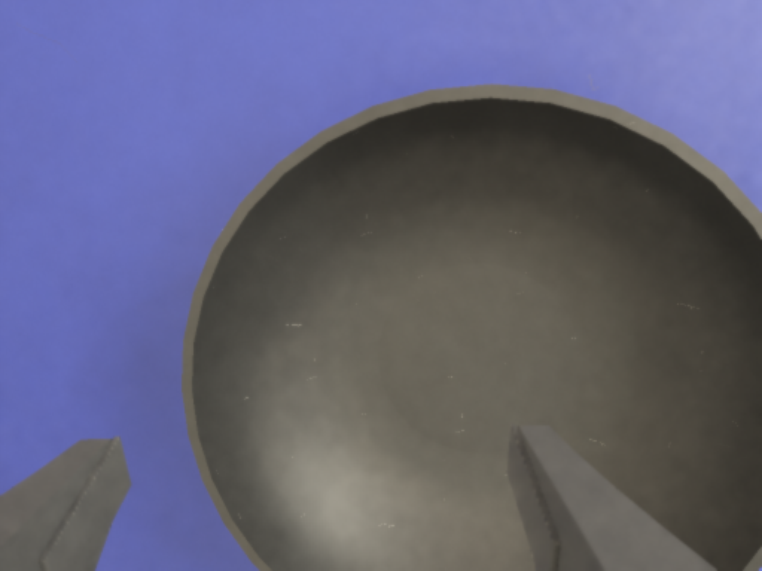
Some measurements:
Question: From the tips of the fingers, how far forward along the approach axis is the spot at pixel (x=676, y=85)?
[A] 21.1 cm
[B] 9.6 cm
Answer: [B]

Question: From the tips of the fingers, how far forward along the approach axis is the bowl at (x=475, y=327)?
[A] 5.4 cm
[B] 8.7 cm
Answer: [B]

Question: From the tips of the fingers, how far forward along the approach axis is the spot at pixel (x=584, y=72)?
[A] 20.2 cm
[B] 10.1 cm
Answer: [B]

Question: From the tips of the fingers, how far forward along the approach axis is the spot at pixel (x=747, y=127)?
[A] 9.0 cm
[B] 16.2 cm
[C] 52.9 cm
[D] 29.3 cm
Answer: [A]

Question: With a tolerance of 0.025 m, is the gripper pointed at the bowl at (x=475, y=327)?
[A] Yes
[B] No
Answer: [B]

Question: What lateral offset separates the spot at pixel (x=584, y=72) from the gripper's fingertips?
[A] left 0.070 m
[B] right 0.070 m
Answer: [B]

